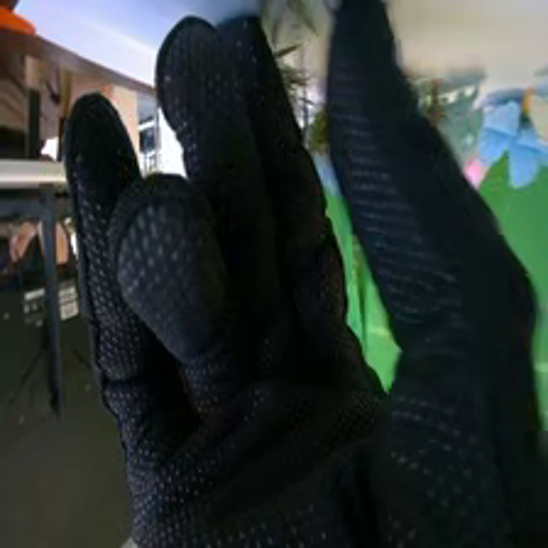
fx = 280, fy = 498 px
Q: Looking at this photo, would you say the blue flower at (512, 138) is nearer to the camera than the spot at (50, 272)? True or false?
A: True.
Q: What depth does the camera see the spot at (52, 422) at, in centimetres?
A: About 45.1 centimetres from the camera.
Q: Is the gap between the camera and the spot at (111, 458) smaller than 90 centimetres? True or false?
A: True.
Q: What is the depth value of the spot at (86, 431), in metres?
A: It's roughly 0.485 metres from the lens.
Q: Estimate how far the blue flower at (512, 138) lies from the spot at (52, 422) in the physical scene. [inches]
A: Roughly 24.3 inches.
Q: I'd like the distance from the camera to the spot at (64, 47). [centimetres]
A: The depth is 11.2 centimetres.
